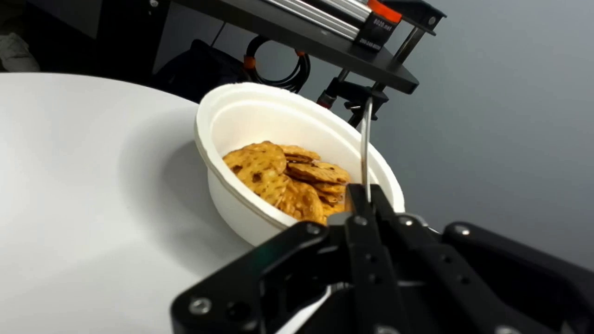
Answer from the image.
1. How far is the spot at pixel (x=106, y=245) away from the spot at pixel (x=502, y=310)?
A: 0.07 m
B: 0.04 m
C: 0.18 m
D: 0.11 m
C: 0.18 m
2. Could you estimate how far the spot at pixel (x=106, y=245) is from the camera?
A: 0.31 m
B: 0.18 m
B: 0.18 m
3. The spot at pixel (x=121, y=202) is how far from the camera?
A: 0.41 m
B: 0.21 m
B: 0.21 m
4. is the spot at pixel (x=502, y=310) closer than 0.2 m to the camera
A: No
B: Yes
B: Yes
5. Work out how far the spot at pixel (x=541, y=111) is from the spot at pixel (x=488, y=212).
A: 1.52 m
B: 0.29 m
C: 0.50 m
D: 0.87 m
C: 0.50 m
6. Range to the spot at pixel (x=549, y=86)?
A: 1.23 m
B: 0.62 m
A: 1.23 m
